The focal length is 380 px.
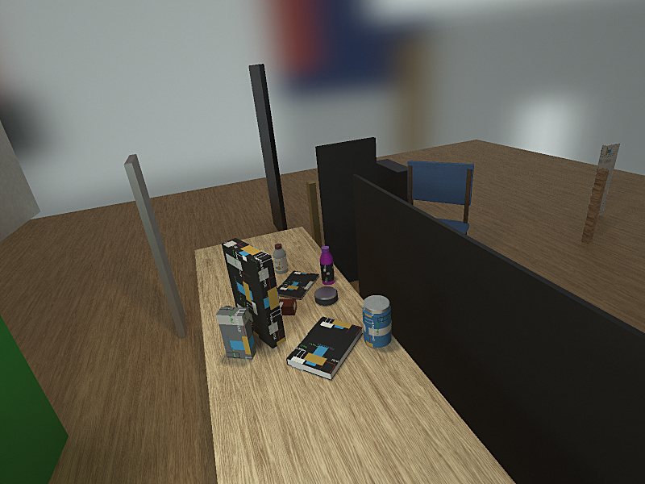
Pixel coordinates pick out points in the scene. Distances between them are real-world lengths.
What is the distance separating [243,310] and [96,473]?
121.4 cm

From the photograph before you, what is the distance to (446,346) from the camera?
1.501 metres

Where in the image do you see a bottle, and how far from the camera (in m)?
(326, 266), 1.440 m

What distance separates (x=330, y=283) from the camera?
58.09 inches

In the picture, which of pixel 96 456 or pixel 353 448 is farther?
pixel 96 456

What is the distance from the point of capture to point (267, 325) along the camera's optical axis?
3.735ft

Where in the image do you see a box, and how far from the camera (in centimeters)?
[236, 332], 110.0 centimeters

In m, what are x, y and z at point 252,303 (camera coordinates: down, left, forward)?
(0.190, 0.215, 1.162)

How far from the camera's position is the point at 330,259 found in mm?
1437

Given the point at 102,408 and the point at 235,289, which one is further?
the point at 102,408

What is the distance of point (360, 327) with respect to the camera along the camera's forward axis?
1192mm

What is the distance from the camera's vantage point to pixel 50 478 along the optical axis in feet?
5.301

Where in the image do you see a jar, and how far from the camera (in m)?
(376,321), 1.086 m

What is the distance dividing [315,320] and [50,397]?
1.736m

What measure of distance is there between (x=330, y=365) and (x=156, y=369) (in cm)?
152.3

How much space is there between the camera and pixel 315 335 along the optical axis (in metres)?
1.177

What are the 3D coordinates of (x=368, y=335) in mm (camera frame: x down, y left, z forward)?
(278, -136, 1124)

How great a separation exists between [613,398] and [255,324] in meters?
0.950

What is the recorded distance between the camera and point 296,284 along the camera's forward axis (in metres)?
1.484

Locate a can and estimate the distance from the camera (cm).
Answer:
[326,296], 134.5 cm

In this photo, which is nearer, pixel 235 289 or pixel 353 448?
pixel 353 448
